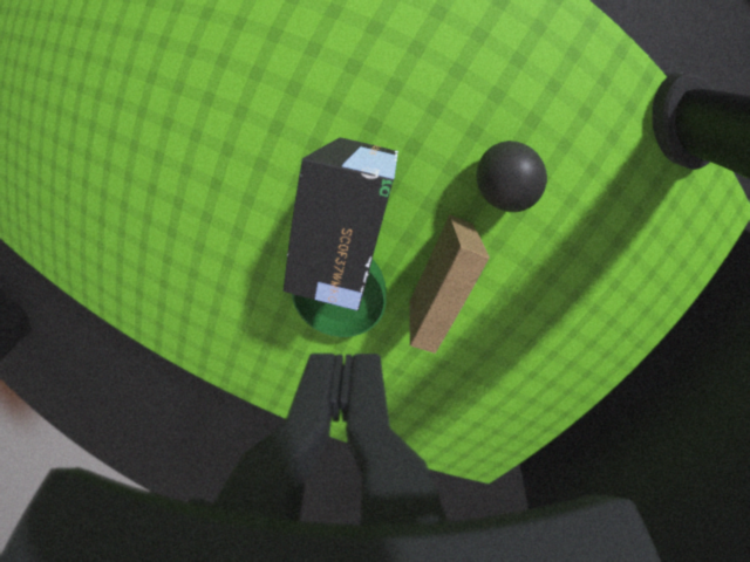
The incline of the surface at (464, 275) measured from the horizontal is 0 deg.
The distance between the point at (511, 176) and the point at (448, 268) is 8 centimetres.
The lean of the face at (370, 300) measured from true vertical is 90 deg.
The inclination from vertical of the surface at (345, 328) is 4 deg.
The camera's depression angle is 60 deg.
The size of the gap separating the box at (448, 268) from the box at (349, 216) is 5 centimetres.
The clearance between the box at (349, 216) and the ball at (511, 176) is 6 centimetres.
